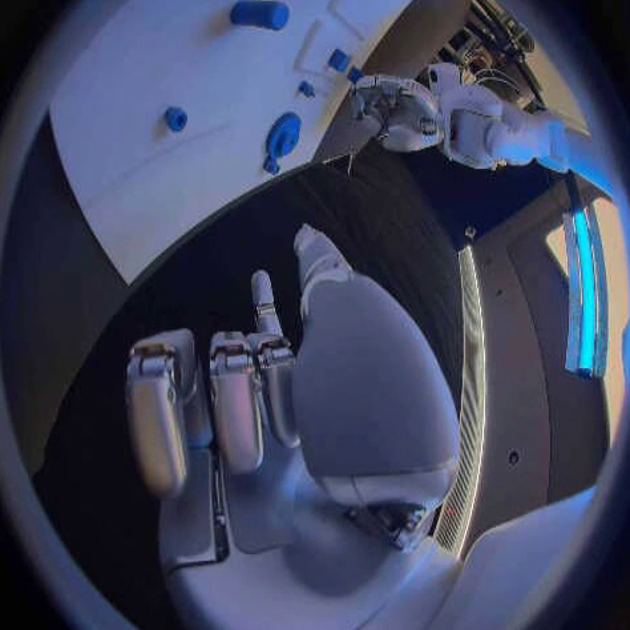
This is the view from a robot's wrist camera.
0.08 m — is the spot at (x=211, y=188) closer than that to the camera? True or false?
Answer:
False
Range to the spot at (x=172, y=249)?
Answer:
0.180 m
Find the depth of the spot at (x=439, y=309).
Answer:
1.192 m
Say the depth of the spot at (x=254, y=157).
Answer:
0.200 m
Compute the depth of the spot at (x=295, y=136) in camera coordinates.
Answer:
0.210 m
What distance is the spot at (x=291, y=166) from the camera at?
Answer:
0.309 m
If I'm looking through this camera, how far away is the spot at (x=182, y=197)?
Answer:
0.144 m
